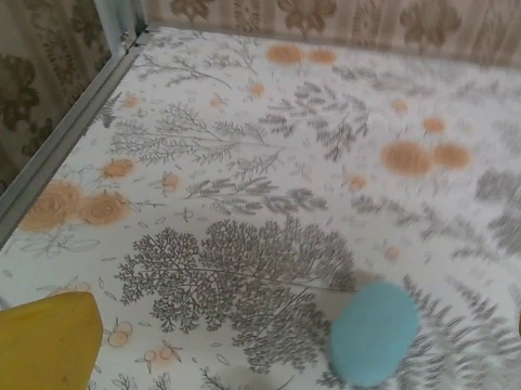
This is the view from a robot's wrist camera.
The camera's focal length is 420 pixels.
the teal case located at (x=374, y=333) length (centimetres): 6.2
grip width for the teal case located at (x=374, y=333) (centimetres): 4.1
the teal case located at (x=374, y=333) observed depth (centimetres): 23.4
